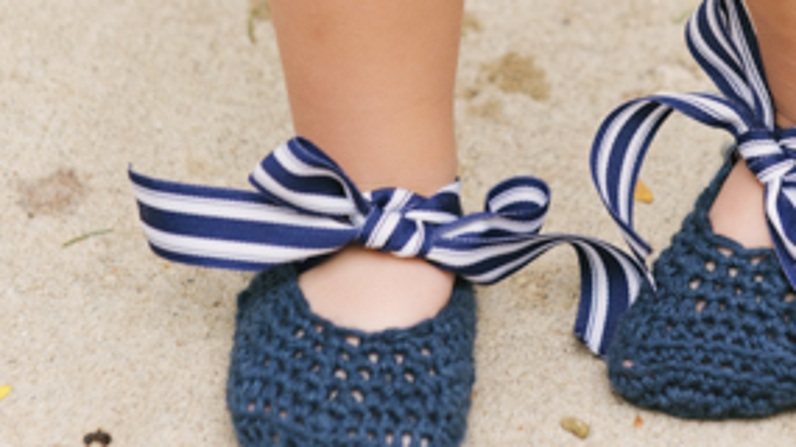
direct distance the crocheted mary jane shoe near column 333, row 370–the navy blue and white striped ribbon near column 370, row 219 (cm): 5
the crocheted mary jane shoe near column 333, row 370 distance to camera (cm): 84
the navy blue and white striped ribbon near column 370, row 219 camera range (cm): 85
